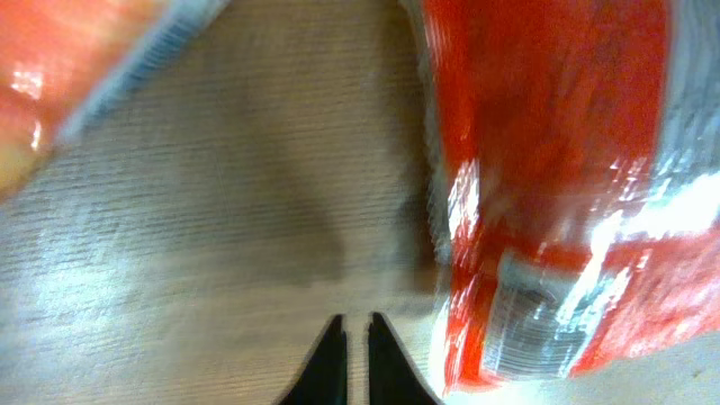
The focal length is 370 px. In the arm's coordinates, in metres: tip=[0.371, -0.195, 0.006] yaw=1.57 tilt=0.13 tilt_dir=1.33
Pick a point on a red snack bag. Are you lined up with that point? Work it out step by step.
Red snack bag: at (576, 86)
Spot straight below the gripper: (351, 294)
Error right in the picture ≈ 0.049 m
Error up in the picture ≈ 0.060 m
Picture right, in the arm's axes = (cos(yaw), sin(yaw)) = (cos(1.57), sin(1.57)) = (0.001, 1.000)
Picture up, in the arm's axes = (-sin(yaw), cos(yaw)) = (-1.000, 0.001)
Move = error right × picture right + error up × picture up = 0.049 × (0.001, 1.000) + 0.060 × (-1.000, 0.001) = (-0.060, 0.049) m
Target = tip + move = (0.371, -0.195) + (-0.060, 0.049) = (0.311, -0.146) m
Distance to move = √((-0.060)² + 0.049²) = 0.077 m
Lined up (within 0.02 m)? 0.077 ≥ 0.02, so no
